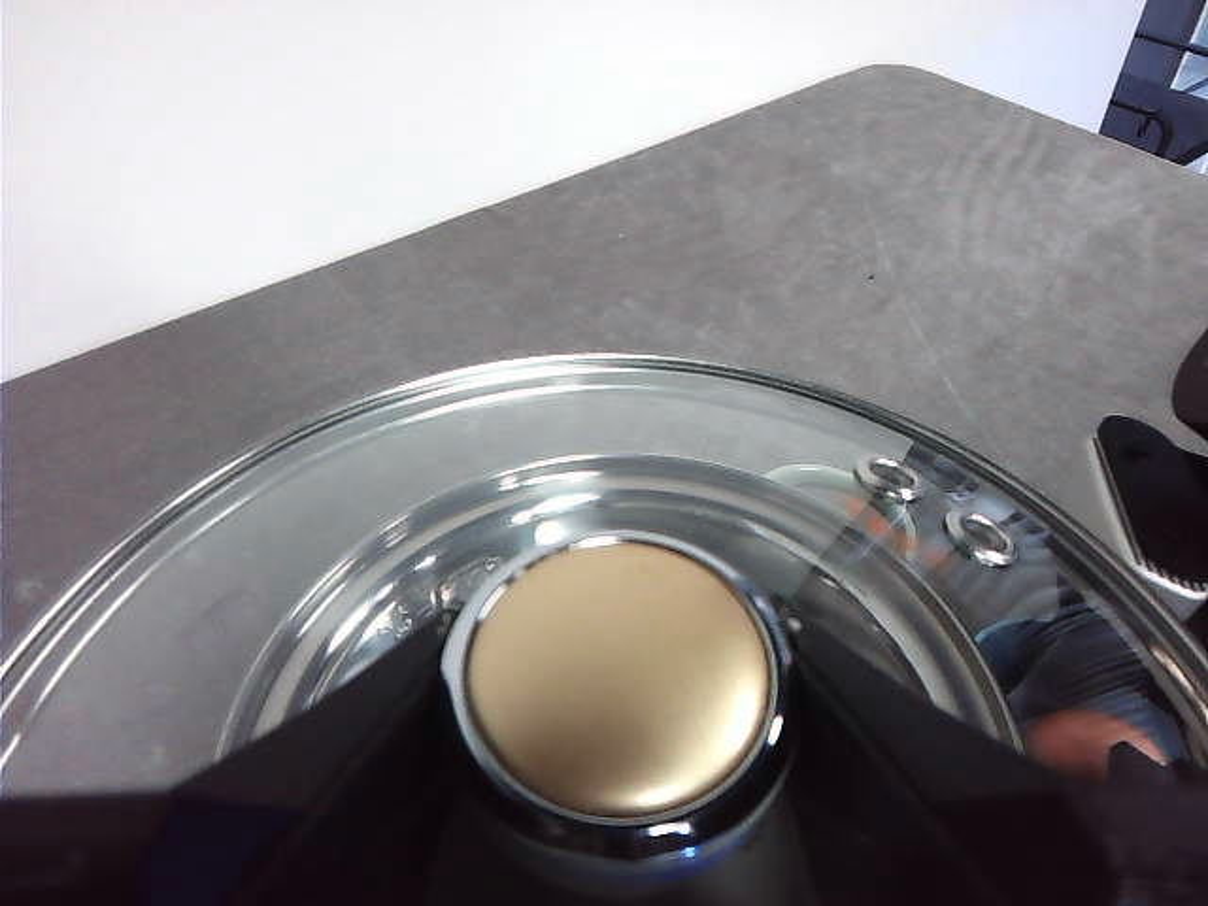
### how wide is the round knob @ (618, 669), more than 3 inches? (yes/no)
No.

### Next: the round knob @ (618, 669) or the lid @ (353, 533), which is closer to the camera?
The round knob.

